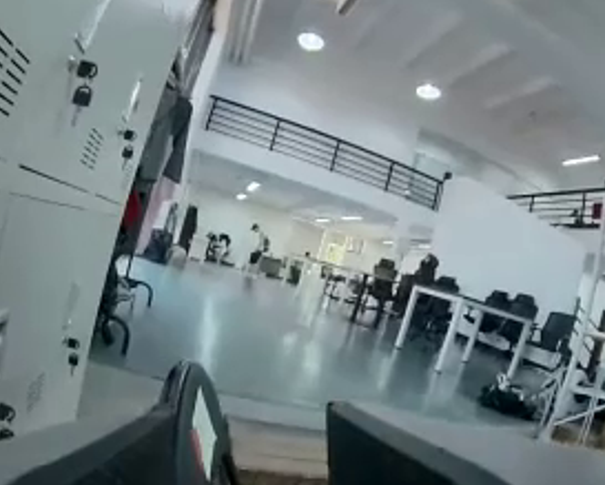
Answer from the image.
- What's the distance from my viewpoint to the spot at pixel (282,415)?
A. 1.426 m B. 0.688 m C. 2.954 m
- A.
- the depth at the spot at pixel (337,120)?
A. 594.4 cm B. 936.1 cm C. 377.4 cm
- A.
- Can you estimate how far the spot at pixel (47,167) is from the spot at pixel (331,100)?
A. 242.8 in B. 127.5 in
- A.
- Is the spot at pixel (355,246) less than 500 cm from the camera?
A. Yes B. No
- B.
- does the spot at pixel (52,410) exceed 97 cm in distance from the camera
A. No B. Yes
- A.
